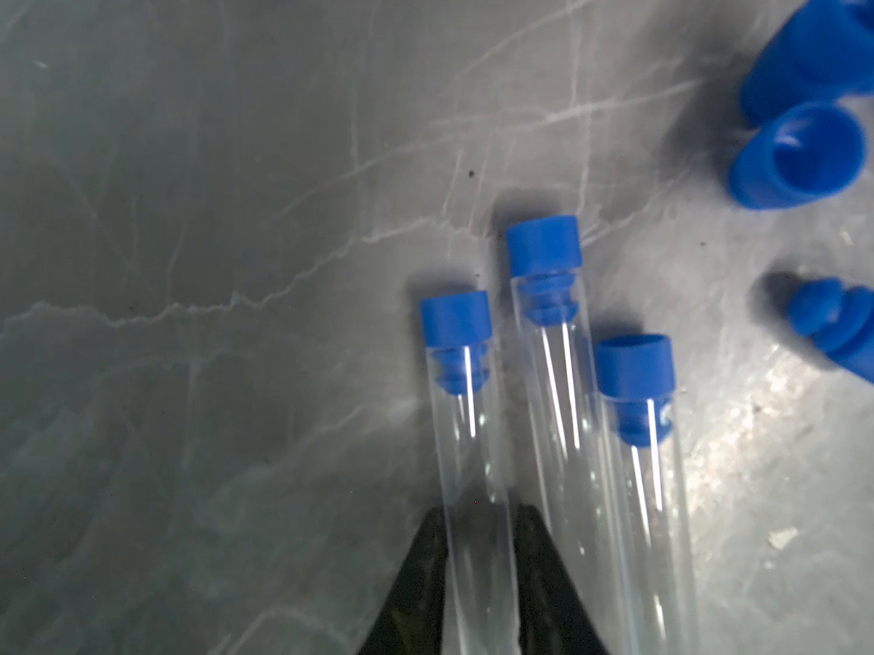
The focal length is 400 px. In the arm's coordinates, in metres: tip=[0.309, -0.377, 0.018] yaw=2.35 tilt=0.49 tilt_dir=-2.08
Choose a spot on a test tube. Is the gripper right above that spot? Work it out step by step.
Test tube: at (454, 317)
Going straight down, the gripper lands at: (495, 525)
Offset right in the image ≈ -0.007 m
Offset up in the image ≈ 0.047 m
Image right, in the arm's axes = (cos(yaw), sin(yaw)) = (cos(2.35), sin(2.35)) = (-0.703, 0.711)
Image up, in the arm's axes = (-sin(yaw), cos(yaw)) = (-0.711, -0.703)
Move = offset right × image right + offset up × image up = -0.007 × (-0.703, 0.711) + 0.047 × (-0.711, -0.703) = (-0.028, -0.038) m
New position = tip + move = (0.309, -0.377) + (-0.028, -0.038) = (0.281, -0.415) m
Distance to move = √((-0.028)² + (-0.038)²) = 0.047 m
Lined up (within 0.02 m)? 0.047 ≥ 0.02, so no
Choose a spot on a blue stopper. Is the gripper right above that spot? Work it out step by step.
Blue stopper: at (871, 331)
Going straight down, the gripper lands at: (495, 525)
Offset right in the image ≈ 0.072 m
Offset up in the image ≈ 0.044 m
Image right, in the arm's axes = (cos(yaw), sin(yaw)) = (cos(2.35), sin(2.35)) = (-0.703, 0.711)
Image up, in the arm's axes = (-sin(yaw), cos(yaw)) = (-0.711, -0.703)
Move = offset right × image right + offset up × image up = 0.072 × (-0.703, 0.711) + 0.044 × (-0.711, -0.703) = (-0.082, 0.020) m
New position = tip + move = (0.309, -0.377) + (-0.082, 0.020) = (0.227, -0.357) m
Distance to move = √((-0.082)² + 0.020²) = 0.084 m
Lined up (within 0.02 m)? 0.084 ≥ 0.02, so no
